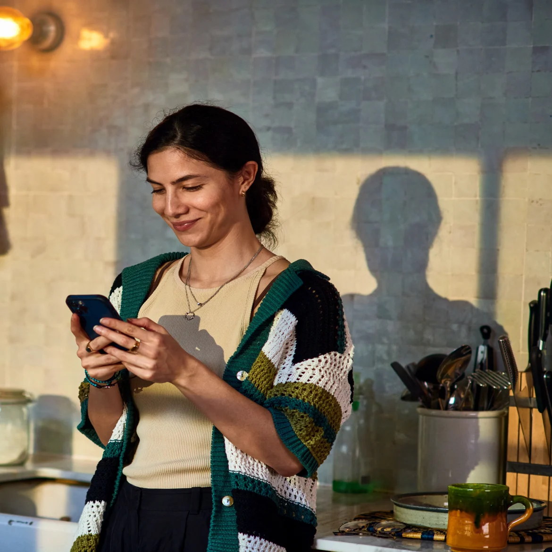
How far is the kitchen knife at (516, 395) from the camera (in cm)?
306.1
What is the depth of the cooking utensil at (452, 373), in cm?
304.6
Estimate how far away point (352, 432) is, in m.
3.272
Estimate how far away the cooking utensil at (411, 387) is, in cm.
309.3
